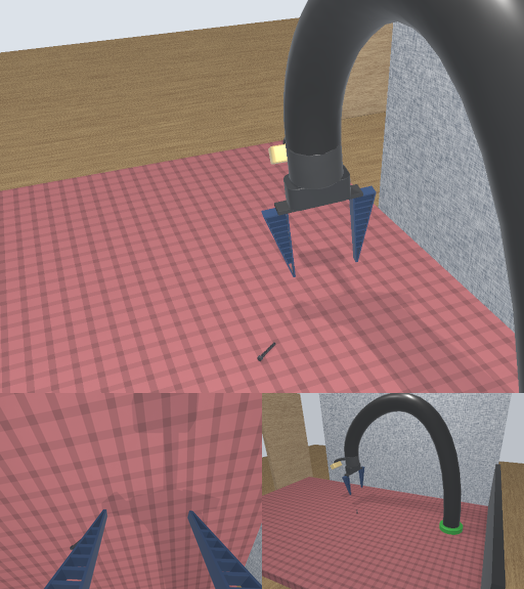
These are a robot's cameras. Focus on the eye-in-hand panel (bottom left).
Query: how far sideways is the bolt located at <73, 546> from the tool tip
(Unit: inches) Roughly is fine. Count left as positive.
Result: 4
